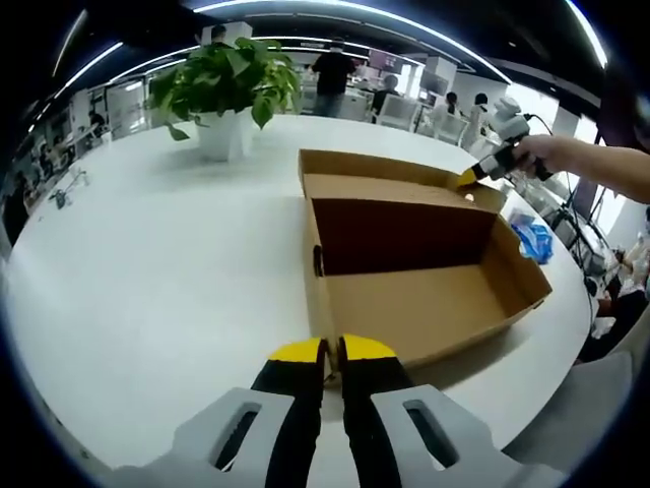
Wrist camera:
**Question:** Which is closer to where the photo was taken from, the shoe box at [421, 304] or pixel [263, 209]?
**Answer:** That's the shoe box at [421, 304].

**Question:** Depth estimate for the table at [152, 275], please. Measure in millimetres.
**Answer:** About 201mm from the camera.

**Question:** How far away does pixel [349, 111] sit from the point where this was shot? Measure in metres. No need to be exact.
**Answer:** Around 2.56m.

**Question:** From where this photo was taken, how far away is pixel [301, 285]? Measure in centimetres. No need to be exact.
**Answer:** It's 24cm away.

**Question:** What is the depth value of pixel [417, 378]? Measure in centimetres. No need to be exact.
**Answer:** Roughly 17cm.

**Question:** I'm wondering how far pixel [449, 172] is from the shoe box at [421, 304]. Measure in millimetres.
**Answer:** Roughly 280mm in a straight line.

